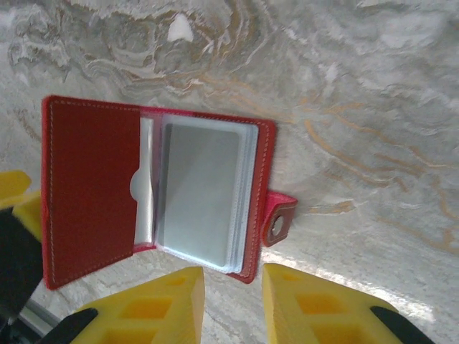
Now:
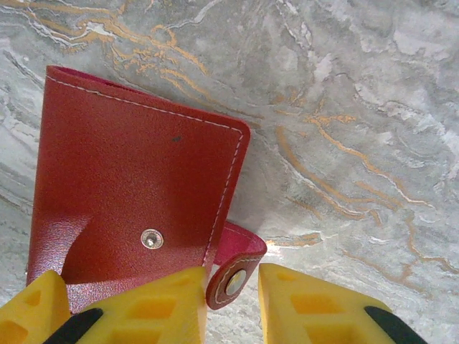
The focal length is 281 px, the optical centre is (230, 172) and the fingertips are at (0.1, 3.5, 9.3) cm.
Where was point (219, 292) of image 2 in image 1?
[269, 233]
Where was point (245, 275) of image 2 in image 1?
[283, 220]
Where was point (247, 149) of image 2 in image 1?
[277, 139]
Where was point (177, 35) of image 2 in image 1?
[236, 74]
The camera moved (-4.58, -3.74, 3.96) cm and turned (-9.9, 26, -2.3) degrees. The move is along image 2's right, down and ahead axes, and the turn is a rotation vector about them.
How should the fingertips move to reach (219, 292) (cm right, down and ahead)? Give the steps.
In image 1: (269, 233)
Lens distortion: small
With the camera's turn undone = (269, 233) rotated by (9.9, -26, 2.3) degrees = (137, 183)
Shift in y = 183 - 292 = -109 px
Pixels from centre = 183 - 172 = 11 px
Depth = (focal length * move down - pixels from centre * move ahead) / shift = (281 * (-3.74) - 11 * 3.96) / (-109) = (-1050.94 - 43.56) / (-109) = -1094.5 / (-109) = 10.0 cm
Right of the camera = (x - centre x) * depth / focal length = (219 - 230) * 10.0 / 281 = -0.4 cm
Down from the camera = (y - centre y) * depth / focal length = (292 - 172) * 10.0 / 281 = 4.3 cm
From the fingertips = (right, down, depth) - fingertips = (-0.4, 4.3, 10.0) - (0.1, 3.5, 9.3) = (-0.5, 0.8, 0.7) cm
Between the fingers? yes
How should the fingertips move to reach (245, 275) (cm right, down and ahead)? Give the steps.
In image 1: (283, 220)
Lens distortion: small
With the camera's turn undone = (283, 220) rotated by (9.9, -26, 2.3) degrees = (152, 170)
Shift in y = 170 - 275 = -105 px
Pixels from centre = 170 - 172 = -2 px
Depth = (focal length * move down - pixels from centre * move ahead) / shift = (281 * (-3.74) - (-2) * 3.96) / (-105) = (-1050.94 - (-7.92)) / (-105) = -1043.02 / (-105) = 9.9 cm
Right of the camera = (x - centre x) * depth / focal length = (245 - 230) * 9.9 / 281 = 0.5 cm
Down from the camera = (y - centre y) * depth / focal length = (275 - 172) * 9.9 / 281 = 3.6 cm
From the fingertips = (right, down, depth) - fingertips = (0.5, 3.6, 9.9) - (0.1, 3.5, 9.3) = (0.4, 0.1, 0.6) cm
Between the fingers? yes
